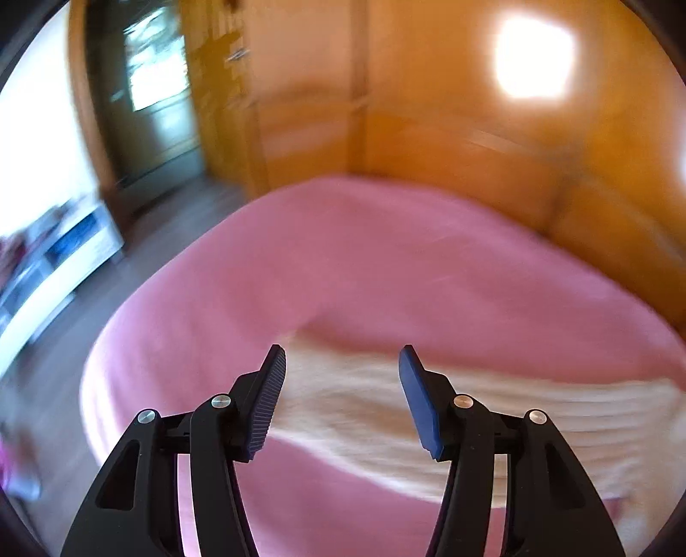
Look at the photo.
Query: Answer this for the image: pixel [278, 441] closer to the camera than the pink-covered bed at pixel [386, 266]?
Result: yes
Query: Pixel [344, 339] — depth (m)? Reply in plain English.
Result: Pixel [344, 339] is at a depth of 0.231m.
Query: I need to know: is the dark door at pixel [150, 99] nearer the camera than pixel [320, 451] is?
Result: no
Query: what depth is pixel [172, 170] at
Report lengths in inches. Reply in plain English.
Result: Pixel [172, 170] appears at a camera distance of 71.7in.
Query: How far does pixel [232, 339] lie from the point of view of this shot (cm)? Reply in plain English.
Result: Looking through the camera, pixel [232, 339] is about 22.3cm away.
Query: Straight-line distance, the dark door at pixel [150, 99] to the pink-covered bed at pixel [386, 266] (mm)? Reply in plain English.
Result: The real-world distance between the dark door at pixel [150, 99] and the pink-covered bed at pixel [386, 266] is approximately 2470mm.
